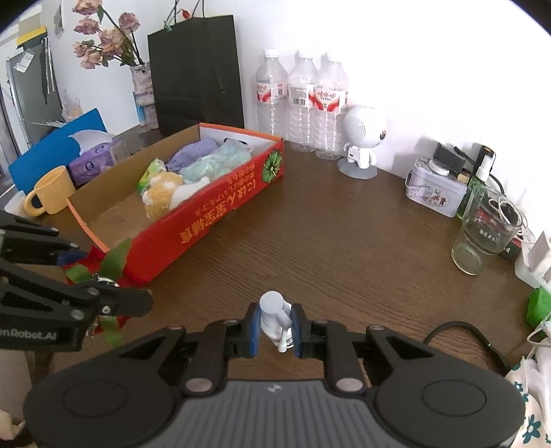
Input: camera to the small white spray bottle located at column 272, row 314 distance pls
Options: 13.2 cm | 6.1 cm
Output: 13.2 cm
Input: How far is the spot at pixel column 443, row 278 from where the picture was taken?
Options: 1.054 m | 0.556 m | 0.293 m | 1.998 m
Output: 0.293 m
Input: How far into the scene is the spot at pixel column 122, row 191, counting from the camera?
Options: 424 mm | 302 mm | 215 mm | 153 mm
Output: 424 mm
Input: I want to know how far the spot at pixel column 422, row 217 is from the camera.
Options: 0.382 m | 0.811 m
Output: 0.382 m
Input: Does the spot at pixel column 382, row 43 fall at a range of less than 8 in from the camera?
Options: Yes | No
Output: No
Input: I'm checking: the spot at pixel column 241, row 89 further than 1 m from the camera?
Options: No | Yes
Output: No
